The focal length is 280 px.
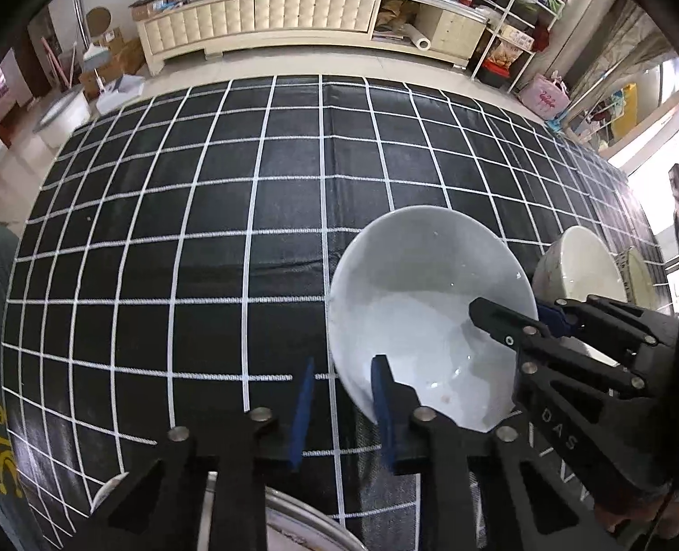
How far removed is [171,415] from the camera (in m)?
0.126

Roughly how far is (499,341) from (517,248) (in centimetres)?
12.3

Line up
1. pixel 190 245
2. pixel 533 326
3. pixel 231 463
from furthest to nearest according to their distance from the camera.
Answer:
pixel 190 245 > pixel 533 326 > pixel 231 463

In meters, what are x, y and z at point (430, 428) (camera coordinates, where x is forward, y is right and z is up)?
(0.066, 0.026, -0.043)

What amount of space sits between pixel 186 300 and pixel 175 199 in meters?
0.082

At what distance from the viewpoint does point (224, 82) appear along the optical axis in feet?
0.764

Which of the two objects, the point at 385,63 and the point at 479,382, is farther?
the point at 385,63

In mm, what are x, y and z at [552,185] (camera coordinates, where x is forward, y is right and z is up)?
(244, 256, 112)

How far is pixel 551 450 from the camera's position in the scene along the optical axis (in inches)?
5.52

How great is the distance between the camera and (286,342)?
152mm

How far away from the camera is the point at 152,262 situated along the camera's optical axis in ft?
0.516

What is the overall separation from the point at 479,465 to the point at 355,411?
0.093m

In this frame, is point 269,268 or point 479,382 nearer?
point 479,382

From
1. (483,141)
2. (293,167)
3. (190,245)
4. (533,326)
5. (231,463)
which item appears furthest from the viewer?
(483,141)

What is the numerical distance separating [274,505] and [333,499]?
0.188 feet

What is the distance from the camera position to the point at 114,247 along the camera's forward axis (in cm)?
15.6

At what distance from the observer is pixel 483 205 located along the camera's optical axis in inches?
8.23

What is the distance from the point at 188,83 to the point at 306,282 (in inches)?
50.19

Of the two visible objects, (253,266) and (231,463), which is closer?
(231,463)

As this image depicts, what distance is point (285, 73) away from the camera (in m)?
0.907

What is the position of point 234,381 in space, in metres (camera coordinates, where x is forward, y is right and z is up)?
(0.140, -0.060, -0.060)

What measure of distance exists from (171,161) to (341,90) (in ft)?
0.593

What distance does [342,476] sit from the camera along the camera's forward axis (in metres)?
0.128
